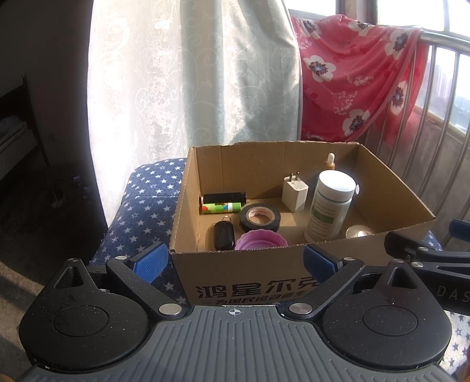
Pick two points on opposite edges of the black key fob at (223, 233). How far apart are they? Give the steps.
Physical size ≈ 3.0 cm
Edges: (213, 234), (234, 232)
Size in the image = √((234 − 213)² + (234 − 232)²) = 21 px
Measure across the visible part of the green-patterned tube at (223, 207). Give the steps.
Physical size ≈ 6.6 cm
Edges: (201, 209), (241, 207)
Size in the image = √((241 − 201)² + (209 − 207)²) = 40 px
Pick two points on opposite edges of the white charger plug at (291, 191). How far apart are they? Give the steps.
Physical size ≈ 4.4 cm
Edges: (282, 190), (307, 193)
Size in the image = √((307 − 282)² + (193 − 190)²) = 25 px
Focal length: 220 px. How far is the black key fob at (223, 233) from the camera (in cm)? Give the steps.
Depth = focal length × physical size / size in the image = 220 × 3.0 / 21 = 31.4 cm
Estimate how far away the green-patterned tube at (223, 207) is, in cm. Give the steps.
Depth = focal length × physical size / size in the image = 220 × 6.6 / 40 = 36.3 cm
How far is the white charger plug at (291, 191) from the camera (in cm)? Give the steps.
Depth = focal length × physical size / size in the image = 220 × 4.4 / 25 = 38.7 cm
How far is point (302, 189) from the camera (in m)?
0.347
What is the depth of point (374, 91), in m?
0.948
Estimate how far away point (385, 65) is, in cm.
82.9
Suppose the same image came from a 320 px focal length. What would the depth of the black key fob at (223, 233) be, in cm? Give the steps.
Depth = focal length × physical size / size in the image = 320 × 3.0 / 21 = 45.7 cm
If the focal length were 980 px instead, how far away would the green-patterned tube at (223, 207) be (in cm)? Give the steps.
Depth = focal length × physical size / size in the image = 980 × 6.6 / 40 = 161.7 cm
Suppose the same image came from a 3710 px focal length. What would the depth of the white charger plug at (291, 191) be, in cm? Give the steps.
Depth = focal length × physical size / size in the image = 3710 × 4.4 / 25 = 653.0 cm
